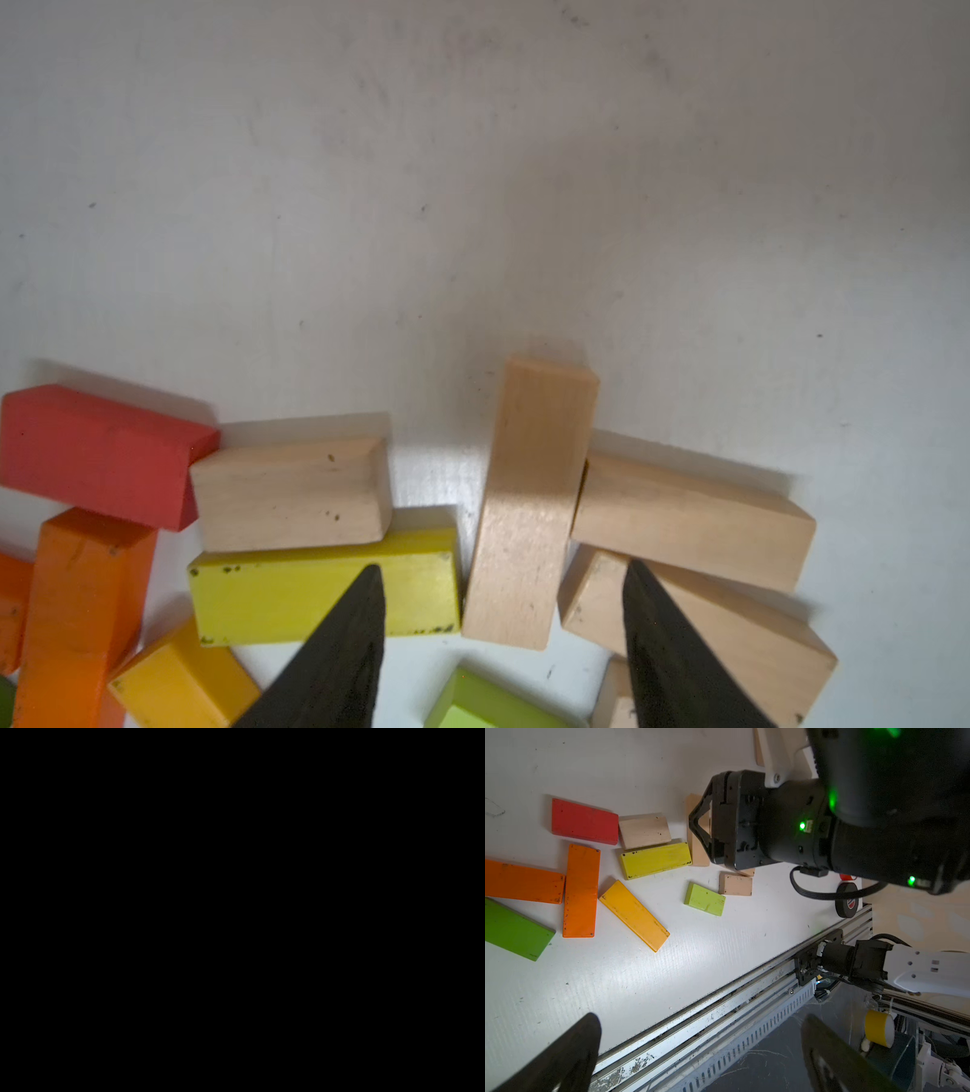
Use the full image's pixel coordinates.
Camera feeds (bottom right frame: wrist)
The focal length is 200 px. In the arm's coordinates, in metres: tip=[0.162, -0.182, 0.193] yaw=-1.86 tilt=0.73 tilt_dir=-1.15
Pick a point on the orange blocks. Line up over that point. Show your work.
Orange blocks: at (493, 876)
Spot straight below the gripper: (617, 953)
Gap right in the image ~ -0.102 m
Gap up in the image ~ 0.077 m
Image right, in the arm's axes = (cos(yaw), sin(yaw)) = (cos(-1.86), sin(-1.86)) = (-0.285, -0.958)
Image up, in the arm's axes = (-sin(yaw), cos(yaw)) = (0.958, -0.285)
Move = gap right * image right + gap up * image up = -0.102 * (-0.285, -0.958) + 0.077 * (0.958, -0.285) = (0.103, 0.076) m
Goal = tip + move = (0.162, -0.182) + (0.103, 0.076) = (0.265, -0.106) m
Length of the move = sqrt(0.103**2 + 0.076**2) = 0.128 m
Already lined up (within 0.02 m)? 0.128 >= 0.02, so no
